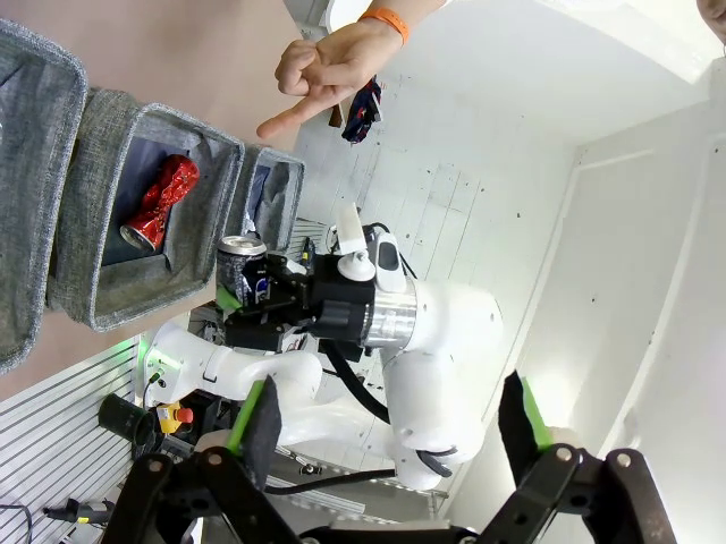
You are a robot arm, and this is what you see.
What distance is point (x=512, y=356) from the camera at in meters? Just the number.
3.90
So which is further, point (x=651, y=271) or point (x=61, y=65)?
point (x=651, y=271)
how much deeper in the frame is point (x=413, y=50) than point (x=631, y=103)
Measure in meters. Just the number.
0.58
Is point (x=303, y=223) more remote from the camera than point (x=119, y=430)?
Yes
